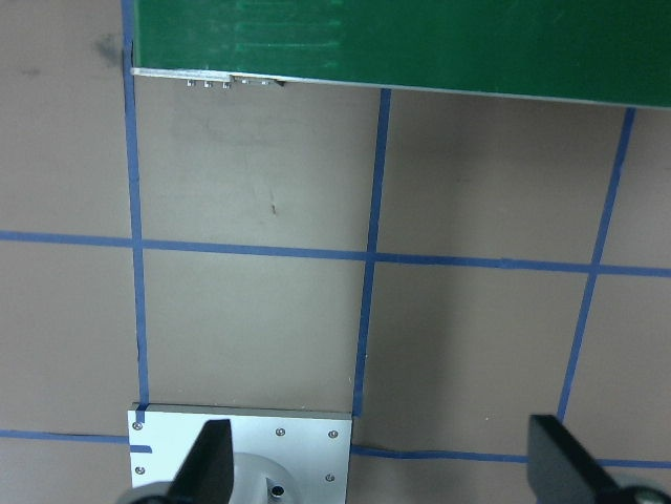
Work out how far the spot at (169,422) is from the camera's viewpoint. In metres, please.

Approximately 0.548 m

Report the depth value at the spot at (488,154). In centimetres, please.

Approximately 48.2 cm

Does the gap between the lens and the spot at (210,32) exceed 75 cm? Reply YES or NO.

NO

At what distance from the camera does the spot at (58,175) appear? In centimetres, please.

Approximately 47.7 cm

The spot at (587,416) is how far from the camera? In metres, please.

Approximately 0.572 m

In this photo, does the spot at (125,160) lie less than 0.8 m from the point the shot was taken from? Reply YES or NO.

YES

